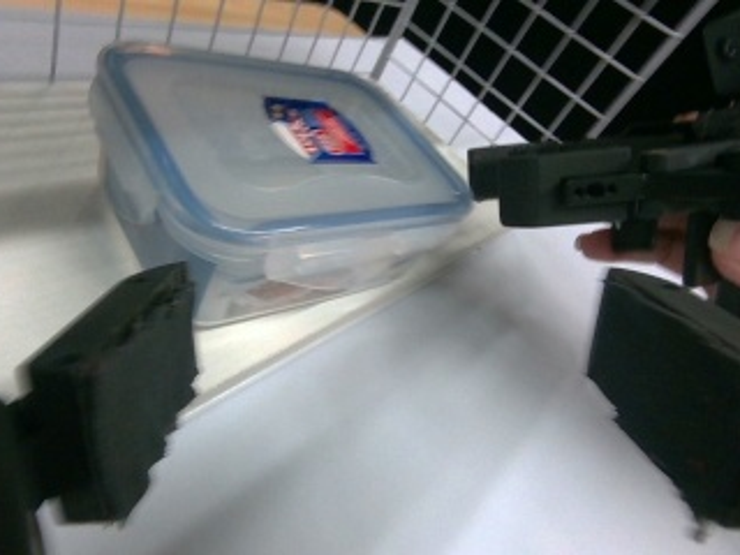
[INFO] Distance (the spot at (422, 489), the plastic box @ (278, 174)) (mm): 120
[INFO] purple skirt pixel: Not in the image
